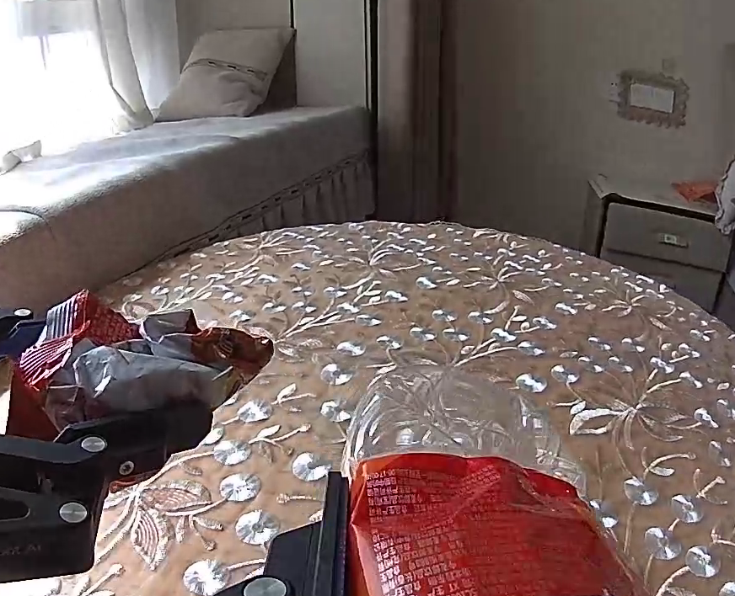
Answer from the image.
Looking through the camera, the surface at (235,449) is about 31.9 cm away.
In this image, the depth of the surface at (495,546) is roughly 7.8 cm.
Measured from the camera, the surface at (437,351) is 43.0 cm away.
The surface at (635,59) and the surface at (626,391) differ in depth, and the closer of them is the surface at (626,391).
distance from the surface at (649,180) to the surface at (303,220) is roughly 134.8 cm
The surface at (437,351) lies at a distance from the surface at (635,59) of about 170.7 cm.
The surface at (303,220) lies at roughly 112.3 cm from the camera.
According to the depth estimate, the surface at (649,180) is 170.2 cm from the camera.
